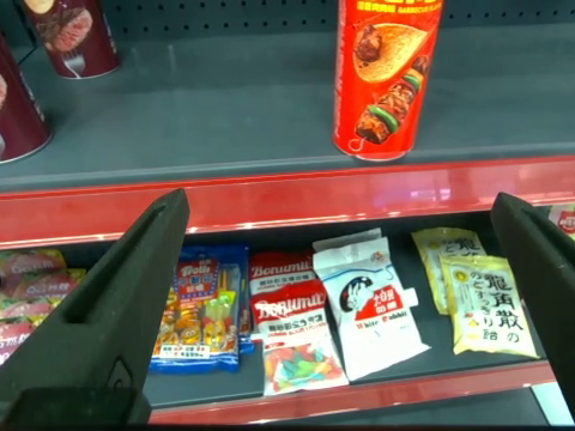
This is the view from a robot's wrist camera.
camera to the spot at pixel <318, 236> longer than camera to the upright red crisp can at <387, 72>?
Yep
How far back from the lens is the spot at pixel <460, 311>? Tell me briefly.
Close to 63.7 centimetres.
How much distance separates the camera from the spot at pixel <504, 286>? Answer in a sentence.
It's 67.1 centimetres away.
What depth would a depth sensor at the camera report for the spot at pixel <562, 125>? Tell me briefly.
Depth: 32.8 centimetres.
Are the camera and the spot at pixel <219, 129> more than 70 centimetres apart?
Nope
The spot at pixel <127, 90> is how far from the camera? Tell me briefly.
Looks like 40.6 centimetres.
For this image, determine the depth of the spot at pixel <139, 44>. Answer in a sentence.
It's about 50.3 centimetres away.
